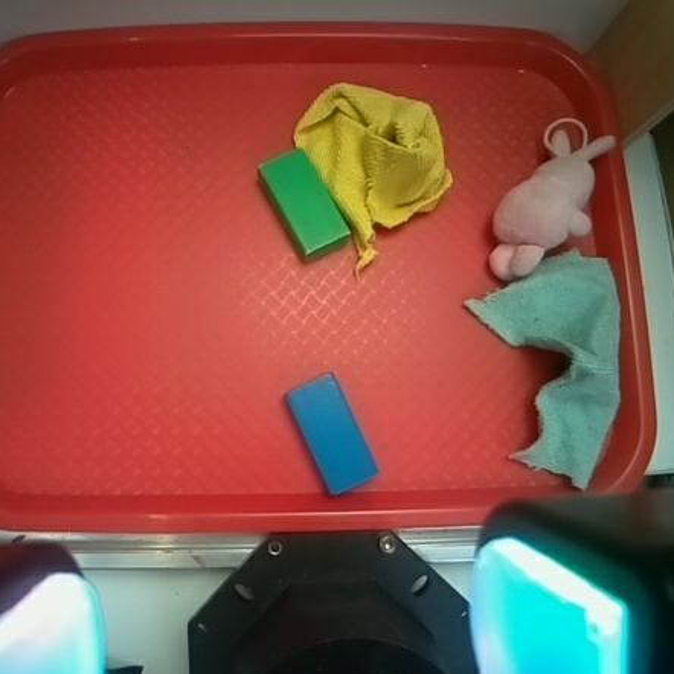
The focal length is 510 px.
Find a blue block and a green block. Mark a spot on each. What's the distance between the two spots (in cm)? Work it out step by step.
Blue block: at (331, 433), depth ~ 27.7 cm
Green block: at (305, 205), depth ~ 29.1 cm
Difference in the image plane ~ 13.2 cm
Depth difference = 29.1 - 27.7 = 1.4 cm
Straight-line distance = sqrt(difference in the image plane**2 + depth difference**2) = sqrt(13.2**2 + 1.4**2) = 13.3 cm
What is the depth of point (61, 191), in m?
0.30
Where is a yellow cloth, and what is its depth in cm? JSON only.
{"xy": [383, 151], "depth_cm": 27.7}
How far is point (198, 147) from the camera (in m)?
0.30
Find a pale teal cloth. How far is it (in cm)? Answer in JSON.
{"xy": [595, 331], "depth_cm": 27.3}
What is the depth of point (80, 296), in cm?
29.5
